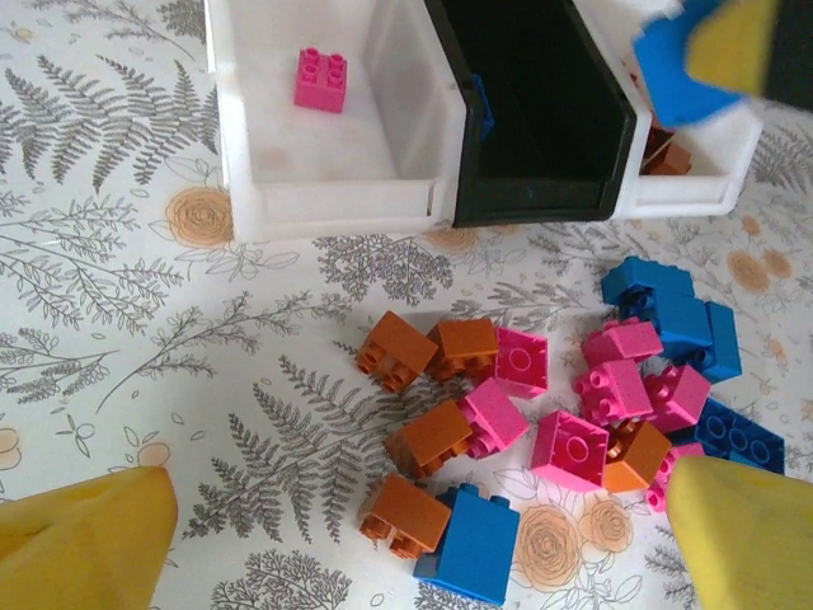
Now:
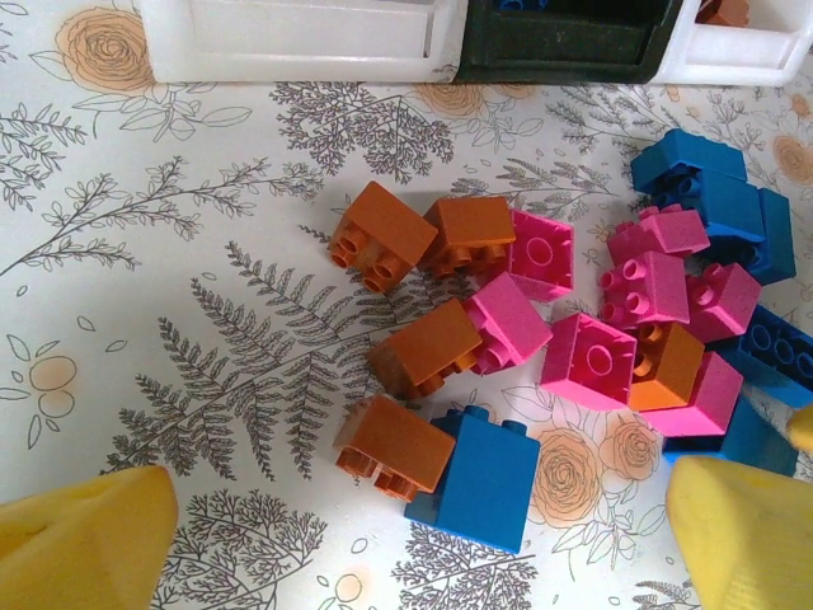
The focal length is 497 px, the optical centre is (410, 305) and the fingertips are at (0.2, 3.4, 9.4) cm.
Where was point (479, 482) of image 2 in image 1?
[470, 545]
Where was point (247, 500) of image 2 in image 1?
[290, 558]
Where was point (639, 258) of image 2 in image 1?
[600, 367]
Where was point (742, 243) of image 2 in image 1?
[694, 347]
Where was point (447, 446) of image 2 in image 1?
[445, 514]
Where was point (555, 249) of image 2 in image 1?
[533, 357]
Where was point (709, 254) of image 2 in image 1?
[669, 356]
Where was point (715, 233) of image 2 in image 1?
[669, 339]
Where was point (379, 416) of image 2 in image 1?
[392, 490]
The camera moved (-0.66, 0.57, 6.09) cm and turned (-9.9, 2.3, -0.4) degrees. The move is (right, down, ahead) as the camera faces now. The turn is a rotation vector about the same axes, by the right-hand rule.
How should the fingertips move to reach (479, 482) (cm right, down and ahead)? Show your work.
Same point in image 1: (470, 545)
Lens distortion: small
With the camera's turn undone = (470, 545) rotated by (9.9, -2.3, 0.4) degrees = (445, 446)
Shift in y = 446 − 482 = -36 px
Pixels from centre = 446 − 305 = 141 px
Depth = (focal length × move down − pixels from centre × move ahead) / shift = (497 × 0.57 − 141 × 6.09) / (-36) = (283.29 − 858.69) / (-36) = -575.4 / (-36) = 16.0 cm
Right of the camera = (x − centre x) × depth / focal length = (479 − 410) × 16.0 / 497 = 2.2 cm
Down from the camera = (y − centre y) × depth / focal length = (482 − 305) × 16.0 / 497 = 5.7 cm
Offset = (right, down, depth) − fingertips = (2.2, 5.7, 16.0) − (0.2, 3.4, 9.4) = (2.0, 2.3, 6.6) cm
Is that point where the fingertips would close? no
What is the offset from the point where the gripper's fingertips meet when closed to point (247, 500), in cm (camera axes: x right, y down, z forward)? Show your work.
Same point in image 1: (290, 558)
Lens distortion: small
With the camera's turn undone = (290, 558) rotated by (9.9, -2.3, 0.4) degrees = (276, 459)
Shift in y = 459 − 500 = -41 px
Pixels from centre = 459 − 305 = 154 px
Depth = (focal length × move down − pixels from centre × move ahead) / shift = (497 × 0.57 − 154 × 6.09) / (-41) = (283.29 − 937.86) / (-41) = -654.57 / (-41) = 16.0 cm
Right of the camera = (x − centre x) × depth / focal length = (247 − 410) × 16.0 / 497 = -5.2 cm
Down from the camera = (y − centre y) × depth / focal length = (500 − 305) × 16.0 / 497 = 6.3 cm
Offset = (right, down, depth) − fingertips = (-5.2, 6.3, 16.0) − (0.2, 3.4, 9.4) = (-5.4, 2.9, 6.6) cm
Is that point where the fingertips would close? no
